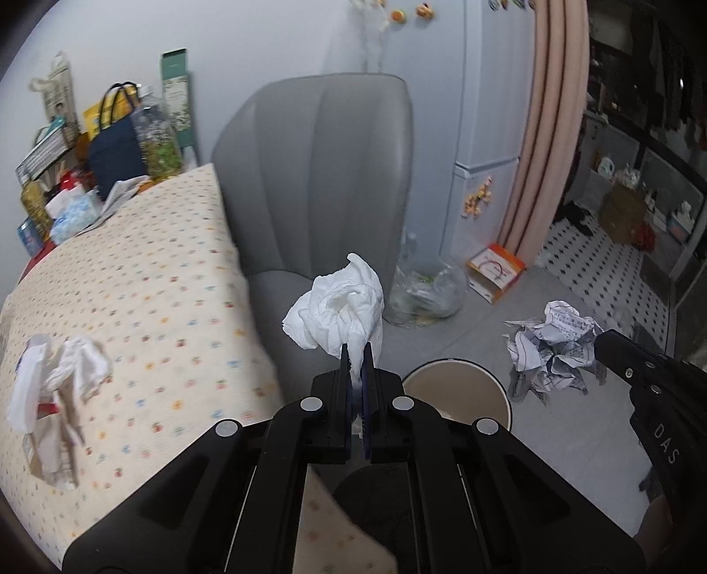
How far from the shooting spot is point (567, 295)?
1134 mm

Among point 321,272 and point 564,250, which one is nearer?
point 321,272

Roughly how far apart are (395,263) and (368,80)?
33.8 centimetres

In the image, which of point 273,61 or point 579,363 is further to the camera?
point 273,61

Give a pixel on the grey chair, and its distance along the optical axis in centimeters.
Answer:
(318, 177), 51.3 centimeters

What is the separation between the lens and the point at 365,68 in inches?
34.30

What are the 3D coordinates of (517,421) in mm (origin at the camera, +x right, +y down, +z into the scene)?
(591, 498, 752)

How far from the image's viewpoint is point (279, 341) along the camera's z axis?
53.6cm

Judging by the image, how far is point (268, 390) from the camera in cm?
18.4

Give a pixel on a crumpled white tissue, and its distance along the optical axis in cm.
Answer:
(338, 309), 13.6 cm

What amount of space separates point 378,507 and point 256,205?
621 mm

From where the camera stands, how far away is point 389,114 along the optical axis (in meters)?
0.36

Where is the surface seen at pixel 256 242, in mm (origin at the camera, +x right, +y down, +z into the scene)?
(-237, -99, 638)

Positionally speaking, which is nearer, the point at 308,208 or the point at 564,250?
the point at 308,208

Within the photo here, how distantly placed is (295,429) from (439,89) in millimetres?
967

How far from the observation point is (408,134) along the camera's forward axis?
0.36 meters

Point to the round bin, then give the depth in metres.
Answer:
(460, 389), 0.558 metres

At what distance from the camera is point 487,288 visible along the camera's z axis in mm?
1138

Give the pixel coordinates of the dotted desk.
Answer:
(155, 265)

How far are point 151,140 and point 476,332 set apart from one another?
1236 mm

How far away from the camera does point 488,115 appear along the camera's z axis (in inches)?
26.96
